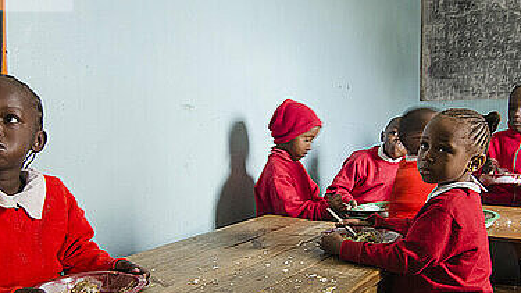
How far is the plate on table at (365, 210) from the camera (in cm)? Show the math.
Edge pixels: (348, 213), (387, 207)
Physical size ~ 22.6 cm
Size in pixels = sqrt((387 - 348)**2 + (213 - 207)**2) = 39 px
Focal length ~ 530 px
Distance from the camera = focal length * physical size / size in pixels = 530 * 22.6 / 39 = 307.1 cm
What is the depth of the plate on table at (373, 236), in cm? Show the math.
Edge pixels: (340, 231), (399, 236)
Physical size ~ 23.7 cm
Size in pixels = sqrt((399 - 340)**2 + (236 - 231)**2) = 59 px
Distance from the camera = focal length * physical size / size in pixels = 530 * 23.7 / 59 = 212.9 cm
